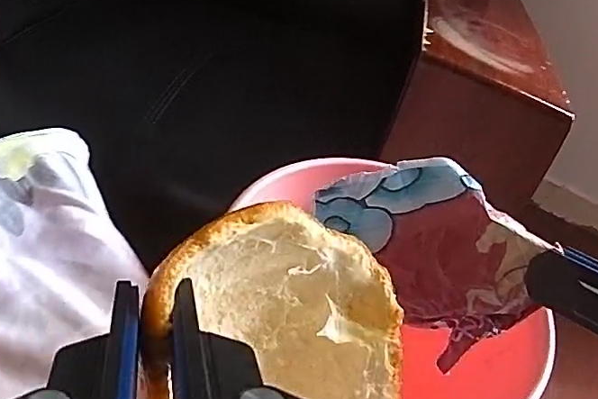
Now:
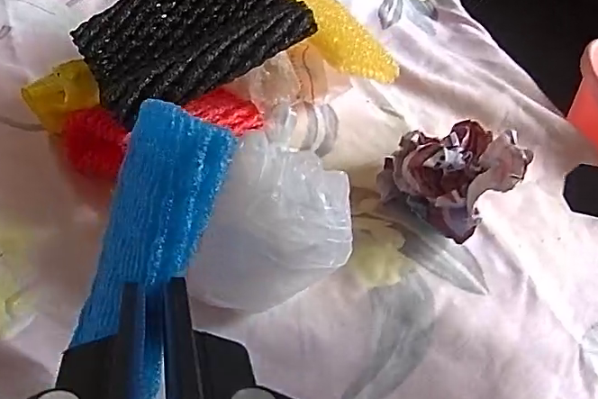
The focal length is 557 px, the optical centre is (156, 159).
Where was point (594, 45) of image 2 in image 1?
[244, 203]
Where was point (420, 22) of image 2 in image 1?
[7, 214]
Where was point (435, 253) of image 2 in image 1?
out of view
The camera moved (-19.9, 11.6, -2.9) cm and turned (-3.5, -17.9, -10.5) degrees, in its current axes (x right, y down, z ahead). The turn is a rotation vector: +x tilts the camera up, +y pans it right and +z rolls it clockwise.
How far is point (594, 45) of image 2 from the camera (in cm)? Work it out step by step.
Same point in image 1: (244, 203)
Lens distortion: too large to triangulate
Depth: about 33.2 cm
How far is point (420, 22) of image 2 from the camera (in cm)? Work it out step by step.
Same point in image 1: (7, 214)
Lens distortion: too large to triangulate
Depth: about 39.9 cm
